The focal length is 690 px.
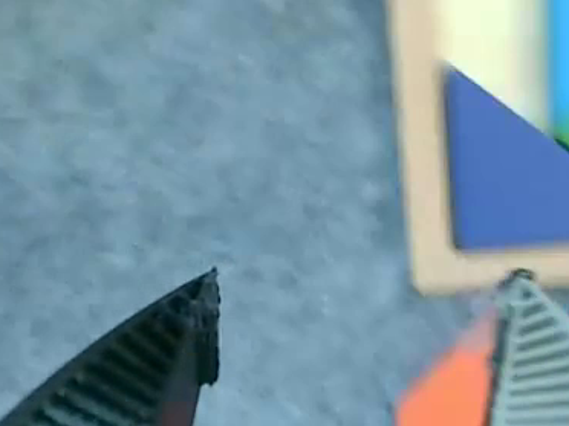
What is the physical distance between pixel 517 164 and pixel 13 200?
0.136m

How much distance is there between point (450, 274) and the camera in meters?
0.173

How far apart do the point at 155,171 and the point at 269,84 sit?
0.130 feet

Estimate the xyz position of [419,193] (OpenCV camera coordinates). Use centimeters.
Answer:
(3.3, -0.5, 17.0)

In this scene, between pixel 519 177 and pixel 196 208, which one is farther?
pixel 196 208

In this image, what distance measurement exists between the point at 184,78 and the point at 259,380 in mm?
86

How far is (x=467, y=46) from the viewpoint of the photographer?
0.167 metres

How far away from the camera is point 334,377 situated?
193 millimetres

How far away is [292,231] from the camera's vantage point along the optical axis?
0.185m

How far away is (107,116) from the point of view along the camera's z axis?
0.186m

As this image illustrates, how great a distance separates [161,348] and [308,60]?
0.093m

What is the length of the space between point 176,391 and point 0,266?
120 millimetres

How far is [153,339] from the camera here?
0.357 ft

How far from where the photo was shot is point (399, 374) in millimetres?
190

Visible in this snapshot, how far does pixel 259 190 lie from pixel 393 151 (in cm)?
3.7

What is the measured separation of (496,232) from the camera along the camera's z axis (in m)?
0.168

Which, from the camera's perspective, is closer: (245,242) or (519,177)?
(519,177)

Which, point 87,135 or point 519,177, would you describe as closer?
point 519,177

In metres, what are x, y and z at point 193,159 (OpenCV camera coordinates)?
(-0.025, -0.014, 0.185)

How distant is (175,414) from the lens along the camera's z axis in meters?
0.104

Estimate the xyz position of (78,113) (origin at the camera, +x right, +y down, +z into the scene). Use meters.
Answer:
(-0.057, -0.027, 0.187)
